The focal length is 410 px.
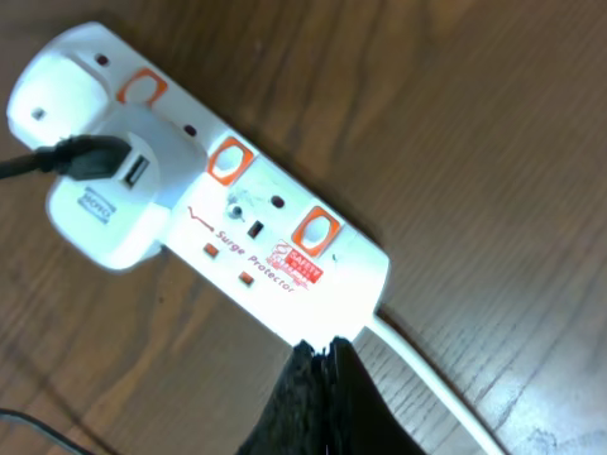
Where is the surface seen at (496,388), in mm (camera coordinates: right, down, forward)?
(105, 88, 220)

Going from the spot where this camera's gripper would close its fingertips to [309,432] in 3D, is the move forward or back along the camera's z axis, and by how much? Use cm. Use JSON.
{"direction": "back", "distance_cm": 3.5}

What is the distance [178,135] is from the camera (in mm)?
176

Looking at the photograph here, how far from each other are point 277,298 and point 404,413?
101 millimetres

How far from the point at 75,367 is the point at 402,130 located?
232mm

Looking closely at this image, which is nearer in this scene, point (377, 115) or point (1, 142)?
point (377, 115)

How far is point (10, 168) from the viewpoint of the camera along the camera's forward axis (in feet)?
0.41

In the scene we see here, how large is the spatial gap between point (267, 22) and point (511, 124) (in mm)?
135

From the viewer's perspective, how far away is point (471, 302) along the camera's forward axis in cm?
21.7

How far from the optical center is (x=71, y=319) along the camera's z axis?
0.24 m

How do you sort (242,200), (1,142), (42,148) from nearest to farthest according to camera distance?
(42,148)
(242,200)
(1,142)

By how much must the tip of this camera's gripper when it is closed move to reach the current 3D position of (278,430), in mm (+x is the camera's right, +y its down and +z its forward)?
(-5, -5, -35)

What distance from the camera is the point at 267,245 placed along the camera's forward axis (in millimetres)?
196

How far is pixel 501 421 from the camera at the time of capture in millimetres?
222

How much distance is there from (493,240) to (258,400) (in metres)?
0.16

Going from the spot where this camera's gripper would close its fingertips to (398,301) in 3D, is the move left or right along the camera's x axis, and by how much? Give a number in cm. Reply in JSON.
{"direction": "right", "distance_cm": 5.0}

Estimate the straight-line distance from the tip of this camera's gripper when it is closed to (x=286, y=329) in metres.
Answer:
0.11

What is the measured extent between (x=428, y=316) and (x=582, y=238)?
8.8 centimetres

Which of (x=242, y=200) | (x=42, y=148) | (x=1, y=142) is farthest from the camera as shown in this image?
(x=1, y=142)

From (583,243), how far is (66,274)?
0.930ft

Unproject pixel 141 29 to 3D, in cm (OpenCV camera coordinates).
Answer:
(-8.6, -10.5, 21.8)

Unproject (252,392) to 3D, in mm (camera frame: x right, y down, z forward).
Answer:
(-29, 94, 234)

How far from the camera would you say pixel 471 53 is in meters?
0.20

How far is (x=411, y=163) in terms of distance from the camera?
212 millimetres

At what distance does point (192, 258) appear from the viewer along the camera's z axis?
203 millimetres

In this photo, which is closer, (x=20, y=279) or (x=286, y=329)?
(x=286, y=329)

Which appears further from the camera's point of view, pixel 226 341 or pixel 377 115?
pixel 226 341
